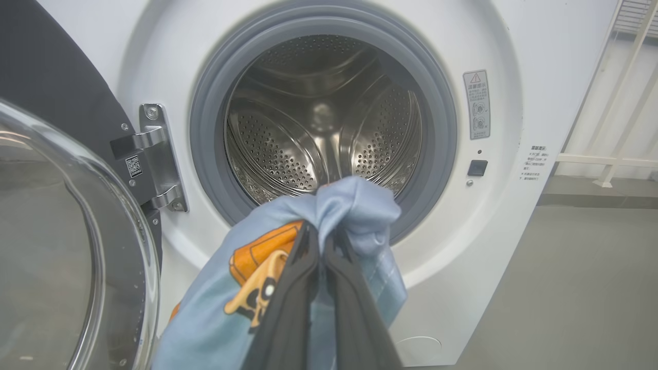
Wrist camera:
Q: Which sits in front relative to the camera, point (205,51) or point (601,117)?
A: point (205,51)
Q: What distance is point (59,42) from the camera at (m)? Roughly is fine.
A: 0.17 m
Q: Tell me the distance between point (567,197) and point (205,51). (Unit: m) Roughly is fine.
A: 1.60 m
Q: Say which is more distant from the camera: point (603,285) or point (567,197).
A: point (567,197)
